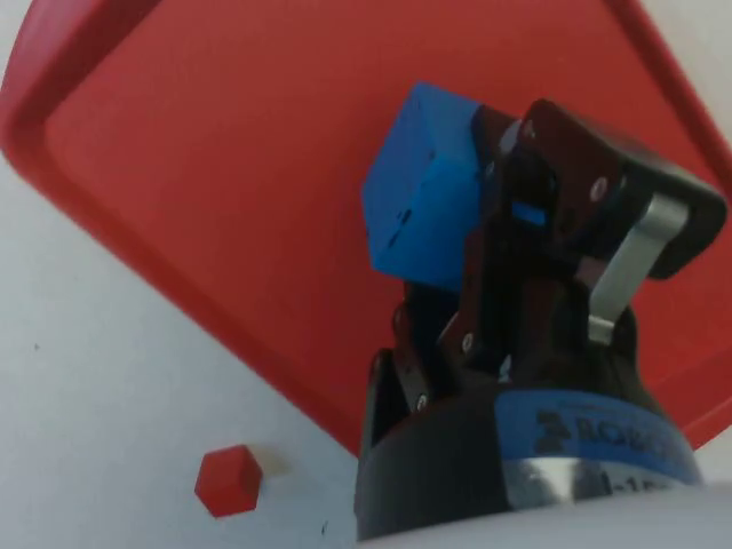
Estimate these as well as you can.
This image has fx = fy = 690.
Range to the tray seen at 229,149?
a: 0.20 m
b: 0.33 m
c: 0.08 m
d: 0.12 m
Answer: b
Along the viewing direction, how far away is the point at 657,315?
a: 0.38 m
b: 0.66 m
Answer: a
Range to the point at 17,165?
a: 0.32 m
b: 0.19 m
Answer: a
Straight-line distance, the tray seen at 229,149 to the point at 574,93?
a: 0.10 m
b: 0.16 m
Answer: b
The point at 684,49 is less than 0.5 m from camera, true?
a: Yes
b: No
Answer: a
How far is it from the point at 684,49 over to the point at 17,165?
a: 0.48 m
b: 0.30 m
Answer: b
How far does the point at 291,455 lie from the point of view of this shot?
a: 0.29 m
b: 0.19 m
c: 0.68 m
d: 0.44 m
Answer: d
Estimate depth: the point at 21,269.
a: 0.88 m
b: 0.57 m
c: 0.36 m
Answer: c
